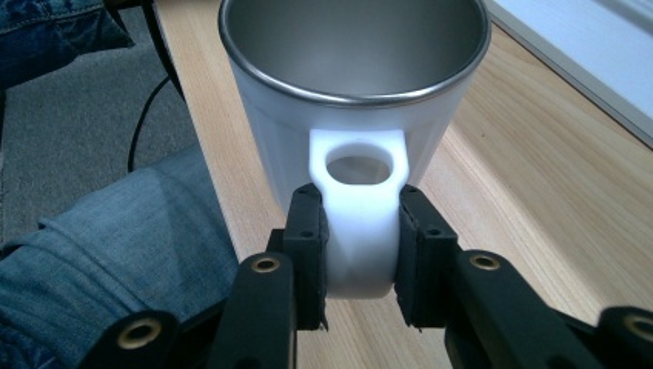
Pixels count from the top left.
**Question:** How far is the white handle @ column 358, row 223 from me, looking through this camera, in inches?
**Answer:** It's 2.9 in away.

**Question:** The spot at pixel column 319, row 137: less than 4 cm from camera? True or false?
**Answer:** False

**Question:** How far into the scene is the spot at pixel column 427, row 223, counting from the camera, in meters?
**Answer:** Maybe 0.071 m.

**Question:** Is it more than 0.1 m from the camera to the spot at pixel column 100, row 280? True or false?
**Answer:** True

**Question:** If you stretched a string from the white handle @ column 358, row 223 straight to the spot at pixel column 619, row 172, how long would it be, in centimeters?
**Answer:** Just about 20.7 cm.

